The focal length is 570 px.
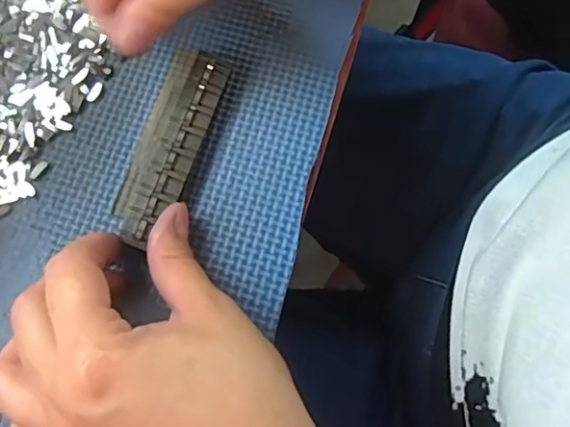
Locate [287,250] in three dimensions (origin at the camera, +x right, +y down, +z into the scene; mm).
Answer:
(0, 16, 259)

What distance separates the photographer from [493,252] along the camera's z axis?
0.303 meters

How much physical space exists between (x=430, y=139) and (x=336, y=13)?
142mm

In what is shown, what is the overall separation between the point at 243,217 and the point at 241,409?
0.306 feet

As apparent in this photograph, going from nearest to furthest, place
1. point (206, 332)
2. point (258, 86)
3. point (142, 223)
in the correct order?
1. point (206, 332)
2. point (142, 223)
3. point (258, 86)

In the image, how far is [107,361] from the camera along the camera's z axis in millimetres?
183

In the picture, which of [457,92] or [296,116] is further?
[457,92]

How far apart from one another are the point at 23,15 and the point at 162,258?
0.480 ft

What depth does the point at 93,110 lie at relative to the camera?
26.9 cm

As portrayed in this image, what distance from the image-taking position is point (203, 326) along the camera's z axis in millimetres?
205

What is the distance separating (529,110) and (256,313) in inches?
9.99

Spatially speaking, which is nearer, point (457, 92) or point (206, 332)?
point (206, 332)

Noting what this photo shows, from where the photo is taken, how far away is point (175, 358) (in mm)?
190

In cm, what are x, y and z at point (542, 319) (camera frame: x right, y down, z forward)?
(11.6, 4.7, 28.1)

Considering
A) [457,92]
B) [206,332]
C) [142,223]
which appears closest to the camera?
[206,332]

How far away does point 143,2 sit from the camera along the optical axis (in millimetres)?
221

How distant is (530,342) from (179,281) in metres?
0.164

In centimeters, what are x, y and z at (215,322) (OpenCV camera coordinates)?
(-2.6, 3.9, 20.8)

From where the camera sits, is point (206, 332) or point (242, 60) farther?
point (242, 60)

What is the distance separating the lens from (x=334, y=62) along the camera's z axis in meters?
0.282

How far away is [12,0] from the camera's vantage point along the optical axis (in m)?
0.269

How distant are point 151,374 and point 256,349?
0.041 meters

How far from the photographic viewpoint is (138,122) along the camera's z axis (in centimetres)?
27.0
